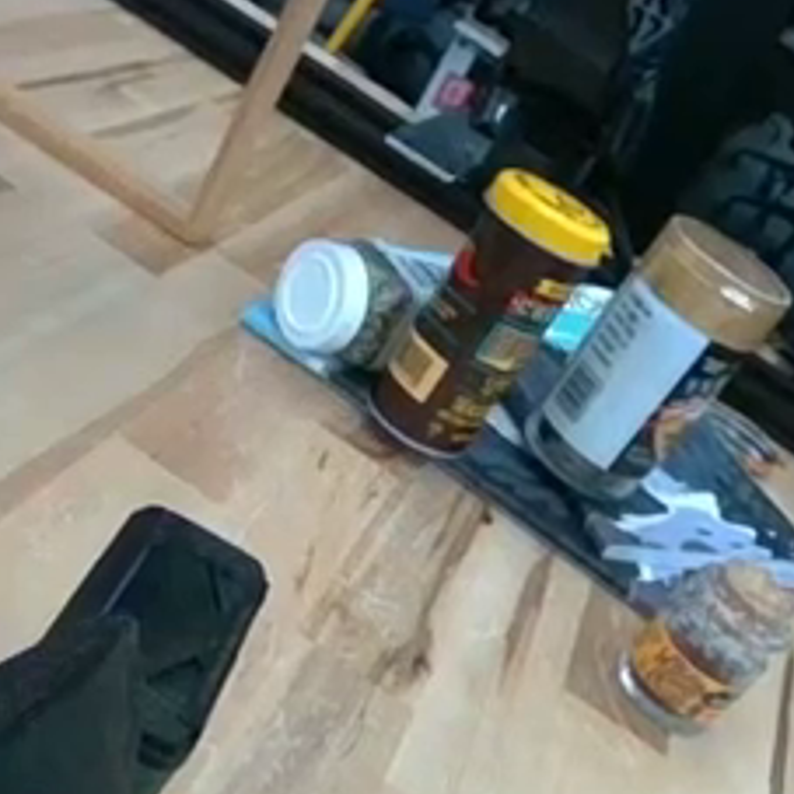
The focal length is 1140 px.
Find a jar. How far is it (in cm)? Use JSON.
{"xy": [470, 341], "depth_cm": 43.2}
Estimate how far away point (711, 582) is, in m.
0.397
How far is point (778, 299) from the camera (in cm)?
43.3
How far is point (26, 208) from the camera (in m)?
0.462
